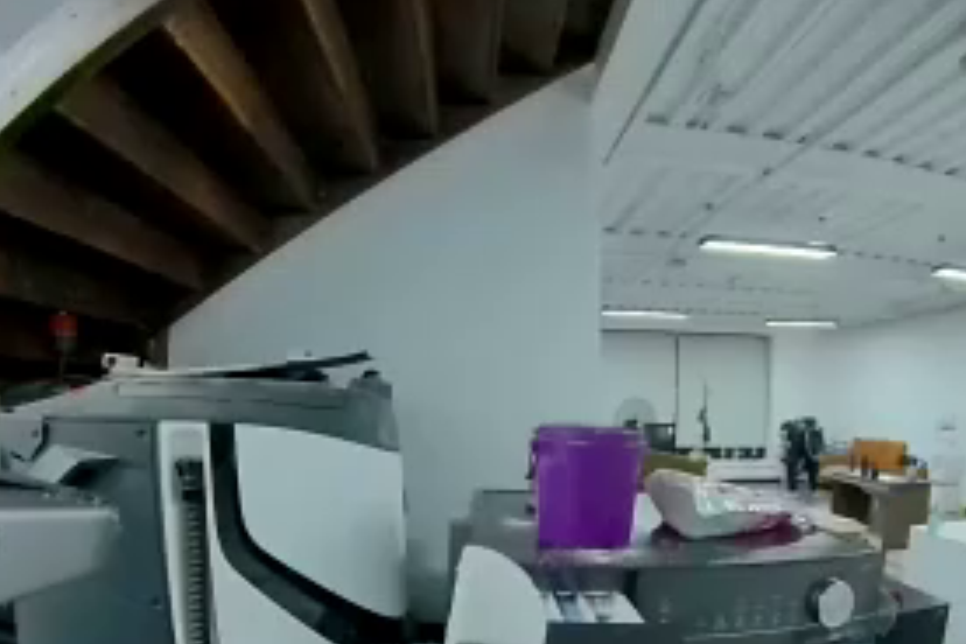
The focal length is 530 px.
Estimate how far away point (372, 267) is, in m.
2.03
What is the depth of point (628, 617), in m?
0.58
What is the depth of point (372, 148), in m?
1.83
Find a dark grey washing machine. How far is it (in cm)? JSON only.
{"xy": [736, 614], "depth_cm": 61.3}
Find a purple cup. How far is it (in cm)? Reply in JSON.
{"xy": [586, 488], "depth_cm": 70.1}
